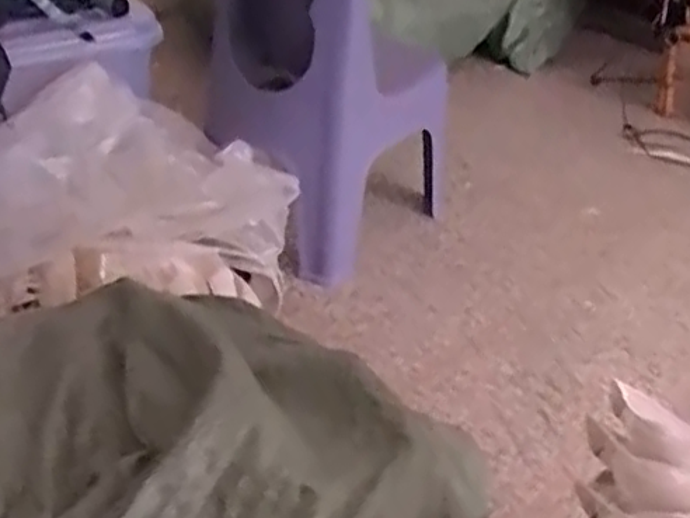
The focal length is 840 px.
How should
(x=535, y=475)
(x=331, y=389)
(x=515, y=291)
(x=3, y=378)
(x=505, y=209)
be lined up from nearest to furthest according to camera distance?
(x=331, y=389), (x=3, y=378), (x=535, y=475), (x=515, y=291), (x=505, y=209)

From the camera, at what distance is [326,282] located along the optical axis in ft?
4.595

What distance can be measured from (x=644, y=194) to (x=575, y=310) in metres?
0.575

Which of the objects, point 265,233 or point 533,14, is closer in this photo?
point 265,233

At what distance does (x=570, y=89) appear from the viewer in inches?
82.50

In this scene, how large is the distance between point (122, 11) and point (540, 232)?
34.42 inches

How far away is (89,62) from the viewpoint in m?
1.235

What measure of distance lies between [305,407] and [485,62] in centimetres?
142.9

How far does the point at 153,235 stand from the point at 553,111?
1142 millimetres

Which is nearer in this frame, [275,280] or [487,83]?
[275,280]

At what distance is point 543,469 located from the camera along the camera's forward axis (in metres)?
1.147

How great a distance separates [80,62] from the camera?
48.14 inches

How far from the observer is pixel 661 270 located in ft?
5.439

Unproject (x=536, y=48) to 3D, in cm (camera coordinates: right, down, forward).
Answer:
(49.3, -54.2, 215.3)

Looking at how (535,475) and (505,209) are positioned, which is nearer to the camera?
(535,475)

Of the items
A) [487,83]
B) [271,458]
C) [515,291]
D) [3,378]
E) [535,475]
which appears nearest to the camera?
[271,458]

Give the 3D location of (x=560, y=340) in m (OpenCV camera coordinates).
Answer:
(0.343, 0.129, 1.340)

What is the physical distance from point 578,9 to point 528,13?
0.287 meters

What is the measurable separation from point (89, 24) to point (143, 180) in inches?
9.51

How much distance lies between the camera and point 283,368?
0.901m

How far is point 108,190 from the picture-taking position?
131.4 cm

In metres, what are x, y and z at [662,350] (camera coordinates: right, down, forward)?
(0.507, 0.145, 1.342)

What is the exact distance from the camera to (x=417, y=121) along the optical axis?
1499mm
